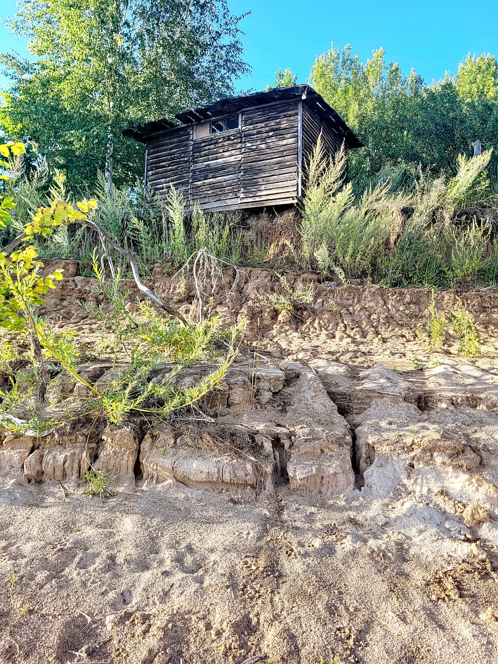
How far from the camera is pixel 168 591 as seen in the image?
1.86m

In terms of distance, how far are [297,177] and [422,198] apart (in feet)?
11.4

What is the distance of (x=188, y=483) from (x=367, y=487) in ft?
3.92

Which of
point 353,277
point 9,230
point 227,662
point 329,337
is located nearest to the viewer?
point 227,662

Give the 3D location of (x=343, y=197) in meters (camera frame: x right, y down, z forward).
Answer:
(1.40, -1.99, 5.96)

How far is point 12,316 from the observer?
2869 mm

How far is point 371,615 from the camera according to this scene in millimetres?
1762

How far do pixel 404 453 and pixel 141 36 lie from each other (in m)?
19.2

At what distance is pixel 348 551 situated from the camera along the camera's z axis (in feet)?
7.06

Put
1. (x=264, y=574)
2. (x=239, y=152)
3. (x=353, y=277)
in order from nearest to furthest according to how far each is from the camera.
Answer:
(x=264, y=574) < (x=353, y=277) < (x=239, y=152)

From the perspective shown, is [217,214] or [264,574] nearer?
[264,574]

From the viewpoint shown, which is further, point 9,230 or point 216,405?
point 9,230

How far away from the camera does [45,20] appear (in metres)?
16.4

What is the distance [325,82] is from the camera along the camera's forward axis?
22656 millimetres

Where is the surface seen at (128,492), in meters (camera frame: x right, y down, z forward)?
(-0.80, 1.06, 2.65)

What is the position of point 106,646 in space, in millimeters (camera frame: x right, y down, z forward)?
(-566, 1247, 1595)

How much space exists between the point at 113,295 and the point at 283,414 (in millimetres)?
1718

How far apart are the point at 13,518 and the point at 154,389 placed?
113 cm

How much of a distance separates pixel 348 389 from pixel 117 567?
2295 mm

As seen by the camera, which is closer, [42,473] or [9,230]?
[42,473]

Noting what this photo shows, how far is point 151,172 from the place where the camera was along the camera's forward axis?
13.5 meters

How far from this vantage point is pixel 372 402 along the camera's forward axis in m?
3.37

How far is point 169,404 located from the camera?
9.40 feet
